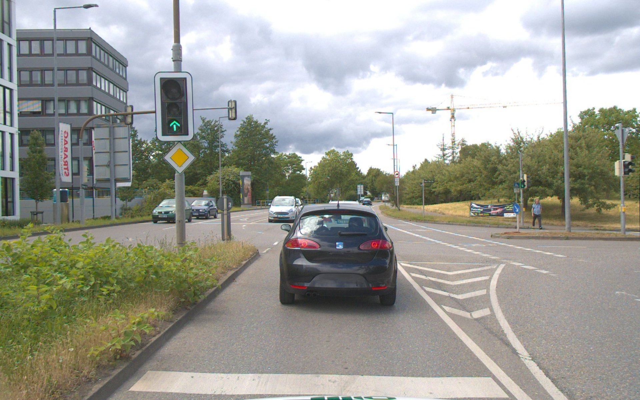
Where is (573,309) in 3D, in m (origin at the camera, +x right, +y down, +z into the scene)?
(3.60, 1.56, 7.80)

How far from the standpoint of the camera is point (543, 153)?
3698 centimetres

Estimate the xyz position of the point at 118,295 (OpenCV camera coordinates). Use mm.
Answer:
(-2531, 1147, 6579)

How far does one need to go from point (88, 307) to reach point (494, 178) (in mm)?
45033

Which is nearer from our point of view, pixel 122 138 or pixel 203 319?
pixel 203 319

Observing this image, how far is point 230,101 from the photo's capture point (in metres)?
27.3

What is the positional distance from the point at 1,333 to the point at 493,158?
44299 mm

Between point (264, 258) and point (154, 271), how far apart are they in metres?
7.40

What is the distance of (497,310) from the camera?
7.71 metres

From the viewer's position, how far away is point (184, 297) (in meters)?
7.05

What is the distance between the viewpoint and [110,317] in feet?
18.2

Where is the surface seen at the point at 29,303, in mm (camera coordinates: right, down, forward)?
(-2636, 909, 4797)

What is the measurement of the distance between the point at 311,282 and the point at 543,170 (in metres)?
32.9

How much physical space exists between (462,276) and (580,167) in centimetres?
2830

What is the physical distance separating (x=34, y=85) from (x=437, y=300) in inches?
2818

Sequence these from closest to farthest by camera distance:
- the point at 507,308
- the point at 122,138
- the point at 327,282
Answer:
the point at 327,282 → the point at 507,308 → the point at 122,138

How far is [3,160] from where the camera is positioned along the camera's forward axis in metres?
43.3

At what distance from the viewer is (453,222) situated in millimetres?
35984

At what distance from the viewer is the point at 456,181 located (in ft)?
201

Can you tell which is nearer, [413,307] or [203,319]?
[203,319]

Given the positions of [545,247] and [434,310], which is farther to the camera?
[545,247]

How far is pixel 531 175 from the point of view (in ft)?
121

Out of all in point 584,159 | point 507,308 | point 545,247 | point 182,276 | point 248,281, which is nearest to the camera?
point 182,276
